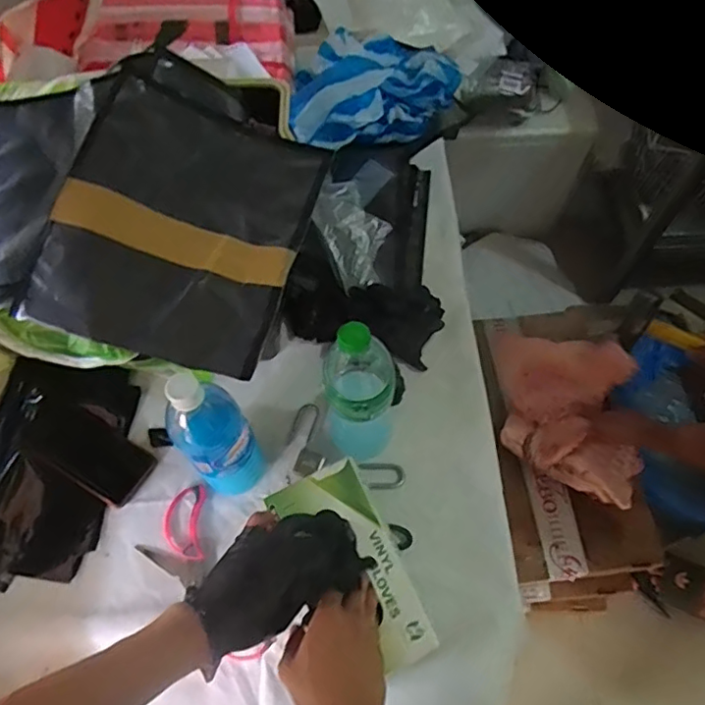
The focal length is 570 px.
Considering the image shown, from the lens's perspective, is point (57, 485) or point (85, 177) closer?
point (85, 177)

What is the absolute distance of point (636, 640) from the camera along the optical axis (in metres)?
1.31

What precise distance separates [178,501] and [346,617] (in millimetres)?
296

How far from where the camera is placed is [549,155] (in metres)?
1.50

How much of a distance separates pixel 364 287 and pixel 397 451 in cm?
24.8

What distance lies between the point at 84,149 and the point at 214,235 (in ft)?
0.51

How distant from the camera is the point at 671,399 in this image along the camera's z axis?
1.54 m

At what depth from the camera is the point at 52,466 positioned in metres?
0.77

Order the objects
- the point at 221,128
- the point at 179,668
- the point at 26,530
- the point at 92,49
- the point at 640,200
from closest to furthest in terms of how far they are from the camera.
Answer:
the point at 179,668, the point at 221,128, the point at 26,530, the point at 92,49, the point at 640,200

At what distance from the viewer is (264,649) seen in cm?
65.8

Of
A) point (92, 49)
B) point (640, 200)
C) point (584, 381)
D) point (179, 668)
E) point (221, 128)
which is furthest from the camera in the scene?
point (640, 200)

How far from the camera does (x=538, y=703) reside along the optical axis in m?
1.27

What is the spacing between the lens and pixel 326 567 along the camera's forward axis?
57.6 centimetres

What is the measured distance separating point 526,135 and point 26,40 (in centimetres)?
109.7

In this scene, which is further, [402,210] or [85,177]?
[402,210]

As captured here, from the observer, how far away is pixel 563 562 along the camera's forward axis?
3.546 ft

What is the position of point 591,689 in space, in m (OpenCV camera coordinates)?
(0.536, 0.756, 1.282)

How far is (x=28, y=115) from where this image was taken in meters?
0.64

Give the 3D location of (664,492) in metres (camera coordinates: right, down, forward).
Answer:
(0.758, 0.340, 1.392)

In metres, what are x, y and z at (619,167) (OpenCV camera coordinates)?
(0.706, -0.490, 1.516)

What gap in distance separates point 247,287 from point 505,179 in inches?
46.09

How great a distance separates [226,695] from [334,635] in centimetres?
22.0
